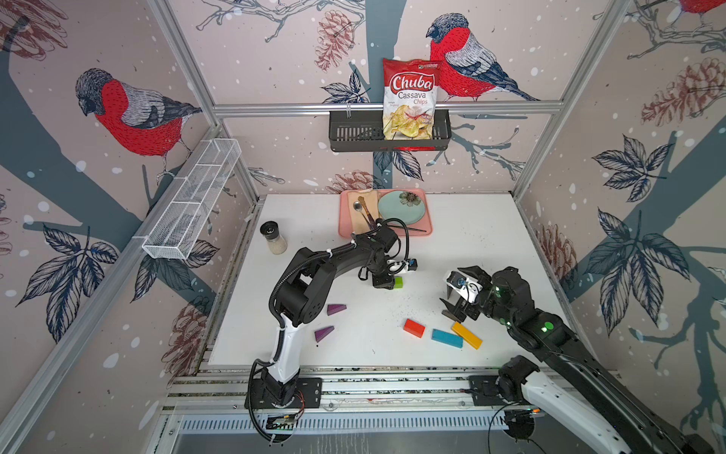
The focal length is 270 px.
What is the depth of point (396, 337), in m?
0.84
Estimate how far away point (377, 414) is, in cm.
72.1
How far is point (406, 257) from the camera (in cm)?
85.1
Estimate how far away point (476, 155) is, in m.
1.13
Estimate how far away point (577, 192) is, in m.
0.92
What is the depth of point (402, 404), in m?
0.73
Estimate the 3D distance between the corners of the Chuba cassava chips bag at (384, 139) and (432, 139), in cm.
15.7
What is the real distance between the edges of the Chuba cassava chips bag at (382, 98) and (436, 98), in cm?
16.9
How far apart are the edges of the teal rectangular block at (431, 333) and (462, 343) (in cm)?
9.5
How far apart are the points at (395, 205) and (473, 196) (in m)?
0.36
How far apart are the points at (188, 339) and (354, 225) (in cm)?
65.2
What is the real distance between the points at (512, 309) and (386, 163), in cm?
76.2
